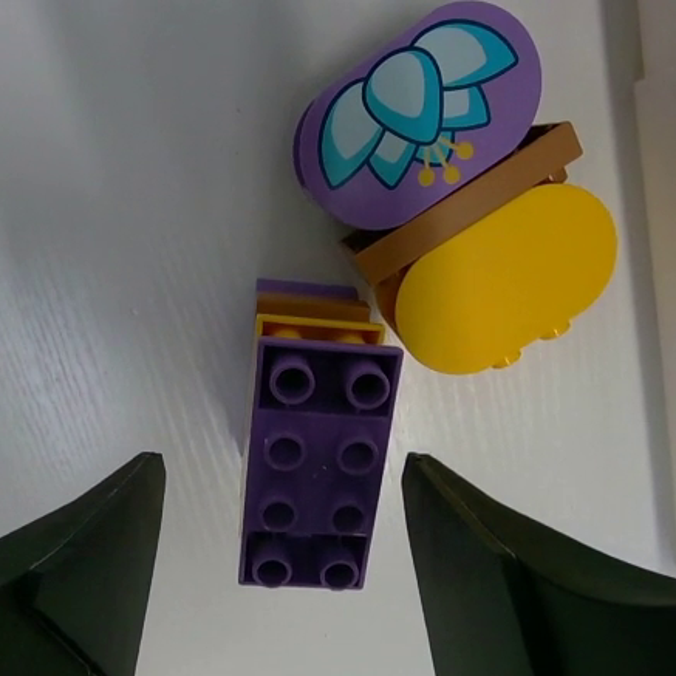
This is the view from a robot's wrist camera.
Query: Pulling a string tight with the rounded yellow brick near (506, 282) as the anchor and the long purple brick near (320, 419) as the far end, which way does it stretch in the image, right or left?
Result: left
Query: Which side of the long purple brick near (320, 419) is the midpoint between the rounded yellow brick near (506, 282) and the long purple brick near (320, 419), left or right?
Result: right
